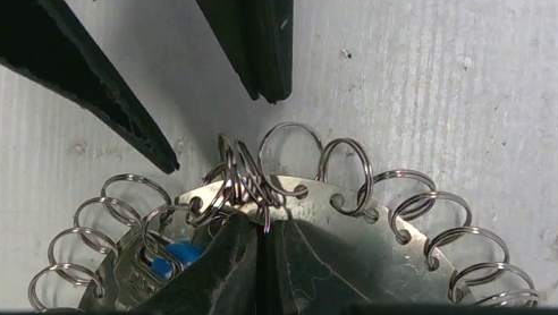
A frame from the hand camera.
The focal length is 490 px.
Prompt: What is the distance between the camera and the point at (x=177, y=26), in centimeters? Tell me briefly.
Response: Relative to the camera, the point at (x=177, y=26) sits at a depth of 16.5 cm.

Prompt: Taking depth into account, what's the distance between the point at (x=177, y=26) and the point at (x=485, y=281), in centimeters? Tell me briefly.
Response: distance from the point at (x=177, y=26) to the point at (x=485, y=281) is roughly 12.7 cm

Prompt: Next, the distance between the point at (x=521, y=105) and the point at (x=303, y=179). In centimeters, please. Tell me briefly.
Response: Going straight from the point at (x=521, y=105) to the point at (x=303, y=179) covers 7.0 cm.

